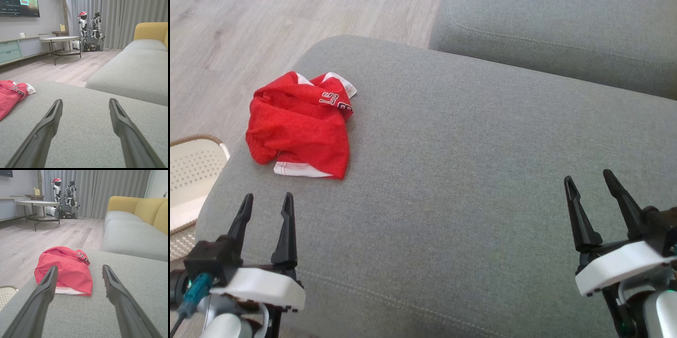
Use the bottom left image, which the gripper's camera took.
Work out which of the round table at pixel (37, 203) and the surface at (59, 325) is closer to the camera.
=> the surface at (59, 325)
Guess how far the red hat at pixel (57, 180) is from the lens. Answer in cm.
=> 340.5 centimetres
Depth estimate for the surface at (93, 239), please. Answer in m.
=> 1.885 metres
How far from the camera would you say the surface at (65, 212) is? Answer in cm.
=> 331.3 centimetres
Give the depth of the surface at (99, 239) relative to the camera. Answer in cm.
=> 189.3 centimetres
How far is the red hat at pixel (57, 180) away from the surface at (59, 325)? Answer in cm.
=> 401.9 centimetres
